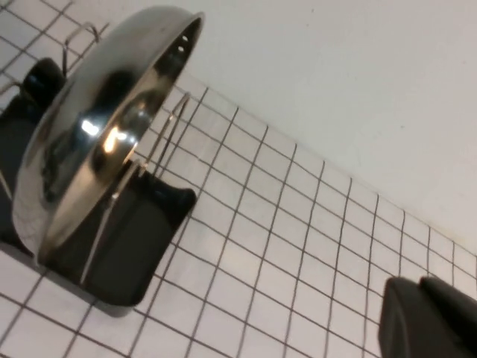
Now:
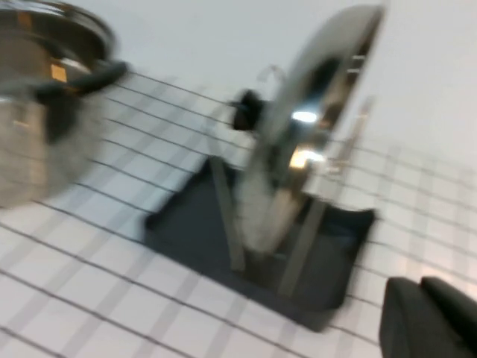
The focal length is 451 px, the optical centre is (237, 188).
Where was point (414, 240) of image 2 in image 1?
[227, 217]
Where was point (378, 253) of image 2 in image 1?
[188, 228]
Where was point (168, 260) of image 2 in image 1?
out of view
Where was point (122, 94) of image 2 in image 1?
out of view
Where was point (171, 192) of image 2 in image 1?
out of view
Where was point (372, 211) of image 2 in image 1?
[191, 190]
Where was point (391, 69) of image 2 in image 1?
[250, 35]
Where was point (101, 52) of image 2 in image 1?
out of view
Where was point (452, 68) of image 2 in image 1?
[305, 52]
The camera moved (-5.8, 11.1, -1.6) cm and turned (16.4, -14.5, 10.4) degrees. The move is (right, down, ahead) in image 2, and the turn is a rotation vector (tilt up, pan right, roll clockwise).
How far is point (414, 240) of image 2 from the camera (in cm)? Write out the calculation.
In image 1: (227, 217)
Lens distortion: small
Without the rotation = (227, 217) rotated by (-16.4, 14.5, -10.4) degrees = (365, 346)
Parallax in y = 346 - 240 = 106 px
Pixels from centre = 346 - 188 = 158 px
Depth = (focal length × move down - pixels from centre × move ahead) / parallax = (451 × 11.1 - 158 × (-1.6)) / 106 = (5006.1 - (-252.8)) / 106 = 5258.9 / 106 = 49.6 cm
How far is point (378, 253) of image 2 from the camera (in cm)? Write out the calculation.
In image 1: (188, 228)
Lens distortion: small
Without the rotation = (188, 228) rotated by (-16.4, 14.5, -10.4) degrees = (325, 364)
Parallax in y = 364 - 253 = 111 px
Pixels from centre = 364 - 188 = 176 px
Depth = (focal length × move down - pixels from centre × move ahead) / parallax = (451 × 11.1 - 176 × (-1.6)) / 111 = (5006.1 - (-281.6)) / 111 = 5287.7 / 111 = 47.6 cm
